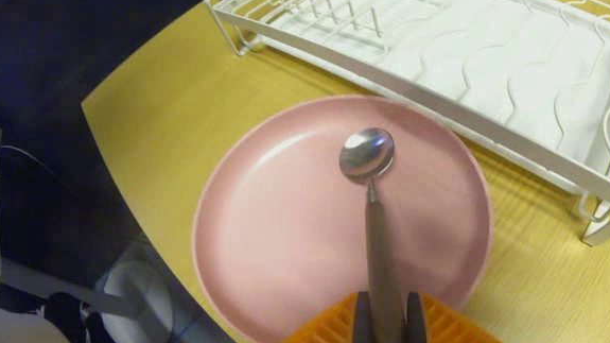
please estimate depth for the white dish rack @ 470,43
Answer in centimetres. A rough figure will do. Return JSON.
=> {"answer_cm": 27}
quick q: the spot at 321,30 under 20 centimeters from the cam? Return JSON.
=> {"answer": false}
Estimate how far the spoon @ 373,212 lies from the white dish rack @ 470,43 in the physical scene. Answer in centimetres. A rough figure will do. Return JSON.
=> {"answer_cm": 21}
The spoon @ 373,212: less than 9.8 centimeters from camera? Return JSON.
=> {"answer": false}
